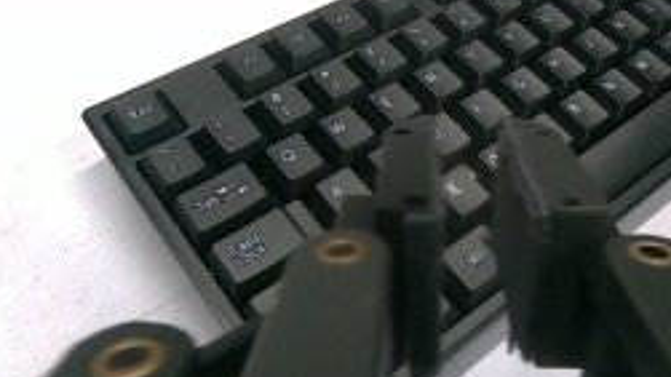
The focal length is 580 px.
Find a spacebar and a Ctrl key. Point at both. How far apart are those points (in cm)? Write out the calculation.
Spacebar: pixel (650, 135), depth ~ 19.6 cm
Ctrl key: pixel (249, 255), depth ~ 15.4 cm
Difference across the image ~ 12.9 cm
Depth difference = 19.6 - 15.4 = 4.2 cm
Straight-line distance = sqrt(difference across the image**2 + depth difference**2) = sqrt(12.9**2 + 4.2**2) = 13.6 cm
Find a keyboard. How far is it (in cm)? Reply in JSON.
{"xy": [616, 25], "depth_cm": 22.1}
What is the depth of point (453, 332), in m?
0.154
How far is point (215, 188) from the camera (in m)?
0.163
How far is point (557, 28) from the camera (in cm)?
21.7
